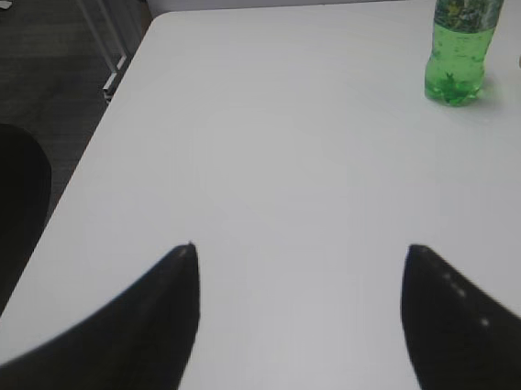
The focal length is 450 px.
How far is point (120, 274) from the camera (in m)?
0.35
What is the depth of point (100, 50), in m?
1.78
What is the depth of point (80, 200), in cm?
40.0
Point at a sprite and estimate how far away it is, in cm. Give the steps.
Pixel: (463, 34)
Edges: (433, 21), (494, 30)
Apparent size = √((494 − 433)² + (30 − 21)²) = 62 px
Actual size ≈ 5.4 cm
Depth = focal length × actual size / apparent size = 450 × 5.4 / 62 = 39.2 cm
